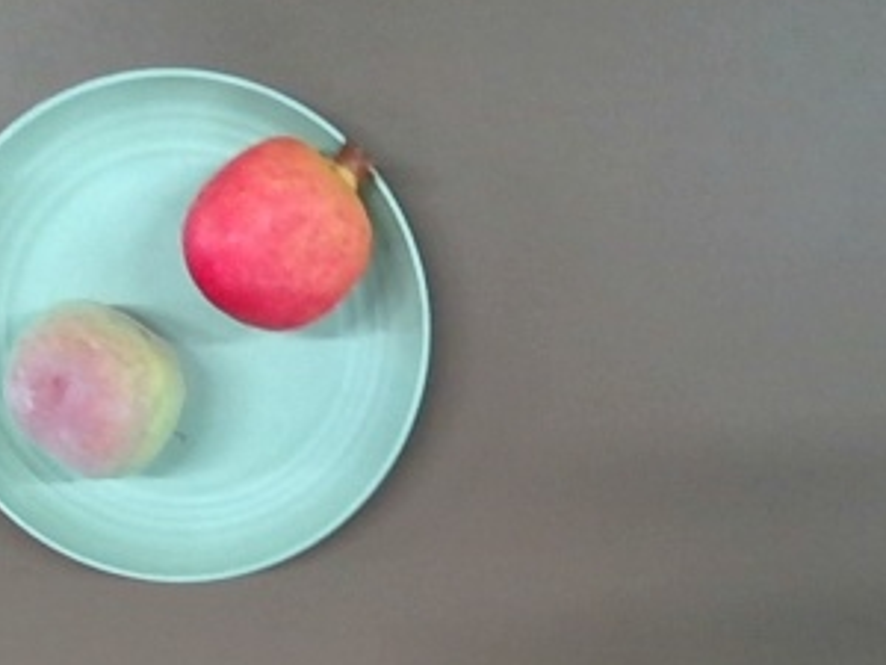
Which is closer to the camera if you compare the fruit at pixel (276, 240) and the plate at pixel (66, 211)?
fruit
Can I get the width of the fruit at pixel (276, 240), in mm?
74
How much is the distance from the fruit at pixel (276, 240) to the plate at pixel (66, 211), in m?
0.121
